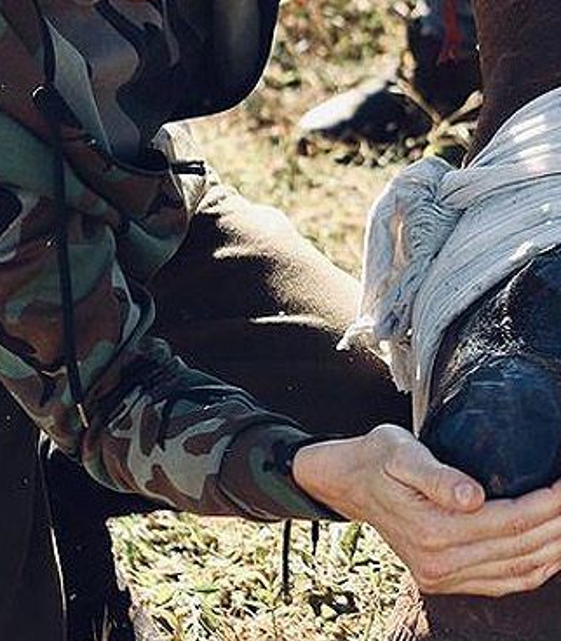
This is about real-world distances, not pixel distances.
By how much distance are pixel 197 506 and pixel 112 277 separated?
382 mm

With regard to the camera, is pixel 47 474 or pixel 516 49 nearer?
pixel 516 49

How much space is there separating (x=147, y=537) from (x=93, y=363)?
1355mm

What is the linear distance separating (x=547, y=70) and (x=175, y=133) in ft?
4.20

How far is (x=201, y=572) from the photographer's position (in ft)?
15.3

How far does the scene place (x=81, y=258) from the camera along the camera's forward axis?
3.48 m

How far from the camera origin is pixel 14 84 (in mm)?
3416

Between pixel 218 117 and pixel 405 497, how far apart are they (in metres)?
3.53

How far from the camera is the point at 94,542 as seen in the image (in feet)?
14.8

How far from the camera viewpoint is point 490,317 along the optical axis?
2894 millimetres

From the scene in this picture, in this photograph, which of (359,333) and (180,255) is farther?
(180,255)

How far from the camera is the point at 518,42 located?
3442 millimetres

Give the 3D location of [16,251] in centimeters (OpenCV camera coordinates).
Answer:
(-38, -10, 342)

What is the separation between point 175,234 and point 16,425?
0.46 metres

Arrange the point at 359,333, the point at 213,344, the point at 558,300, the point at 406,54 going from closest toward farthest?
the point at 558,300
the point at 359,333
the point at 213,344
the point at 406,54

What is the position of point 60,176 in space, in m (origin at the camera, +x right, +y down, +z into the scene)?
(-0.32, -0.21, 3.45)

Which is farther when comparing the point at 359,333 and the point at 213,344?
the point at 213,344

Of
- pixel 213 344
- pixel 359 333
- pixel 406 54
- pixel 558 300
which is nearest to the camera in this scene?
pixel 558 300

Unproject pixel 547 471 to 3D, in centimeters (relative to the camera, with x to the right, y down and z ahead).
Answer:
(31, 18, 273)

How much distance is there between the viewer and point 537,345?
2.81 m

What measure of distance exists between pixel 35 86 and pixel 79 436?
0.53 metres

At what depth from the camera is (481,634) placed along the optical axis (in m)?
2.83

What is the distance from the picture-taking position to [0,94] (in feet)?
11.2
